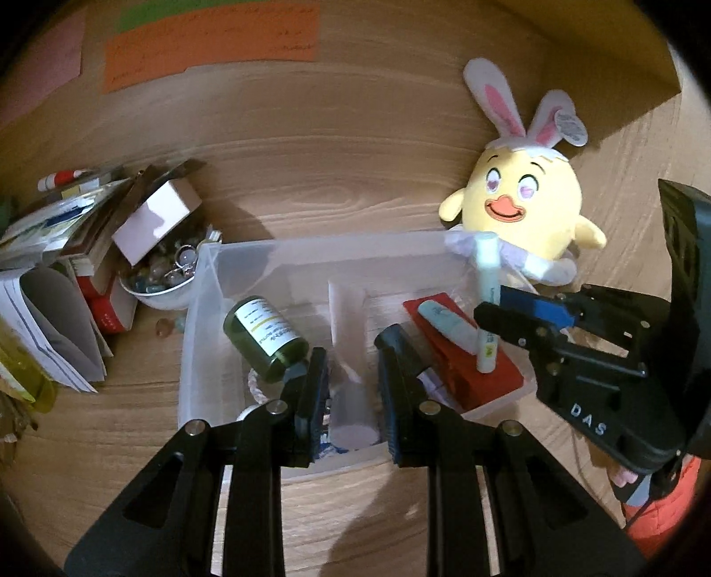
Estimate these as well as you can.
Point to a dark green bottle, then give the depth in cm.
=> x=261, y=337, 16 centimeters
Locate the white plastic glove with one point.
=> I can't find the white plastic glove in this picture.
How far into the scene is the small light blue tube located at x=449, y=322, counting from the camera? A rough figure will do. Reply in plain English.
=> Looks like 22 centimeters.
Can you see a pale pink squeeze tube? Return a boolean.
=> true
